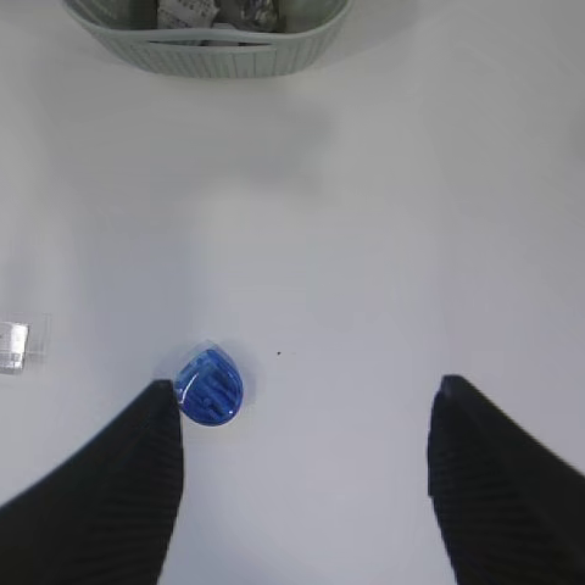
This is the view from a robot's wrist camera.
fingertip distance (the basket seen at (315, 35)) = 213 millimetres
